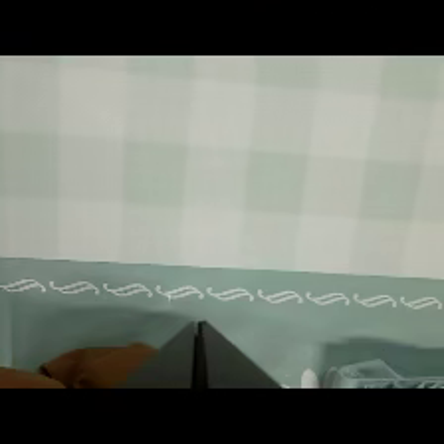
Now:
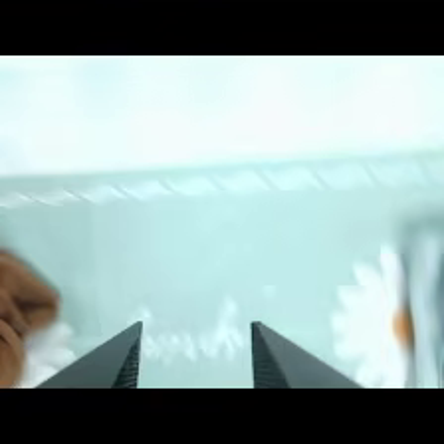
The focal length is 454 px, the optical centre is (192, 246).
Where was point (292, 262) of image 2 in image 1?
hidden
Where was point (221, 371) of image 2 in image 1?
out of view
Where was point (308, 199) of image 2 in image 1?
[232, 310]
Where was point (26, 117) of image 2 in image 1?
out of view
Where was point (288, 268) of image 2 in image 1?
hidden
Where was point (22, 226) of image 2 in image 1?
out of view
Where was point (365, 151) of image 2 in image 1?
[290, 270]
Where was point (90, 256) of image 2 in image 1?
out of view
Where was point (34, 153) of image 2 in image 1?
out of view
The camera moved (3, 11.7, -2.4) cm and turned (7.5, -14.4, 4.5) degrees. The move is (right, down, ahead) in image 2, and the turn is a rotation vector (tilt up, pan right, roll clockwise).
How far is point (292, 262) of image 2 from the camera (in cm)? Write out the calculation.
Match in image 1: hidden, so can't triangulate
Depth by eye ≈ 33.7 cm
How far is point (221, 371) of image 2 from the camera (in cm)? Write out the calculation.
Match in image 1: out of view, so can't triangulate
Depth by eye ≈ 35.5 cm
